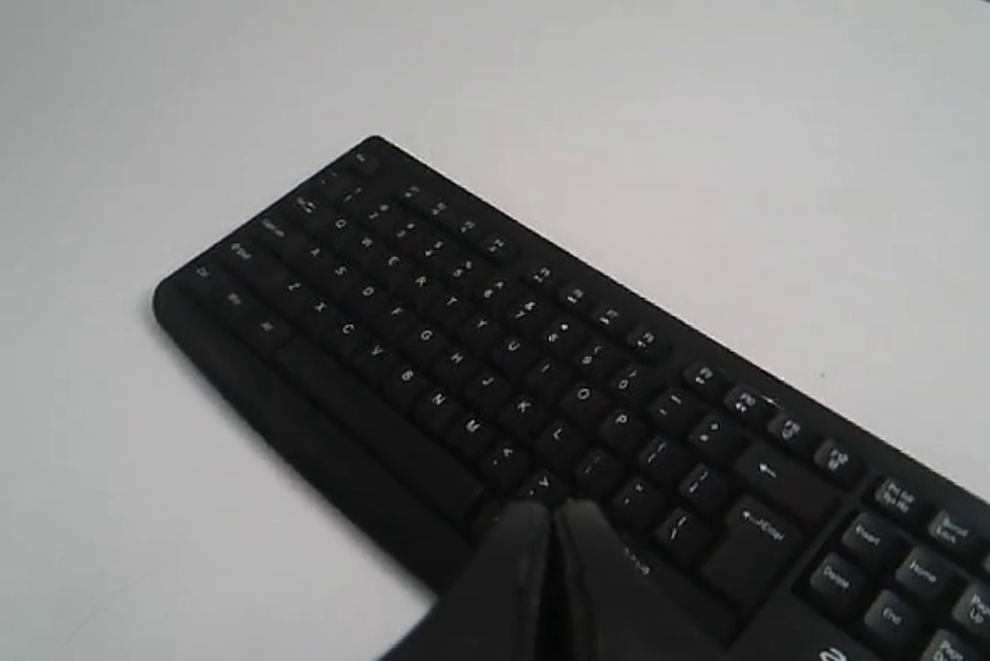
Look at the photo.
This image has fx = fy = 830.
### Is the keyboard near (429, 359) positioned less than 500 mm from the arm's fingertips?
yes

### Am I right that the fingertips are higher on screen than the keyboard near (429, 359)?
no

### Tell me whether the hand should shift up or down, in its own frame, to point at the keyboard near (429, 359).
down

